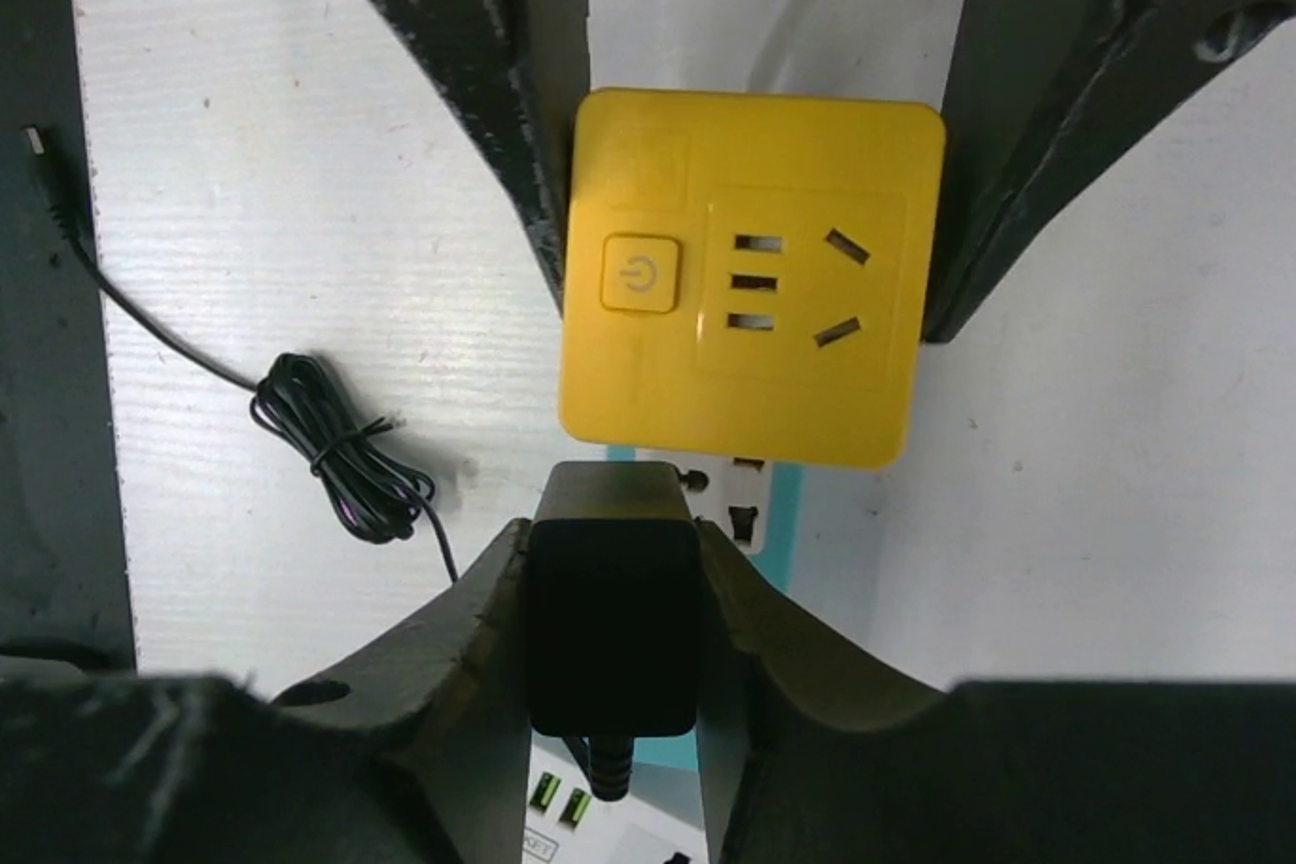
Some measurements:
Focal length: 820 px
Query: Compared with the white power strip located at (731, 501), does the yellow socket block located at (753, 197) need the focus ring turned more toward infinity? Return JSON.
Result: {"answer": "no"}
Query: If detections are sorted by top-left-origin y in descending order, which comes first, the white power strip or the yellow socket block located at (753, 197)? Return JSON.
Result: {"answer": "the white power strip"}
